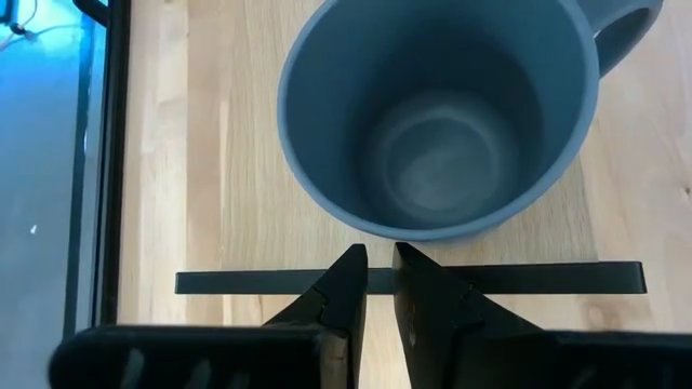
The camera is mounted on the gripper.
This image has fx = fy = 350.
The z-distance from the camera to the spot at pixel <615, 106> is 292 millimeters.
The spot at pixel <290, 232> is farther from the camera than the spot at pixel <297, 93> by 82 millimeters.
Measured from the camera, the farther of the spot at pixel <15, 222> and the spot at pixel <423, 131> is the spot at pixel <15, 222>.
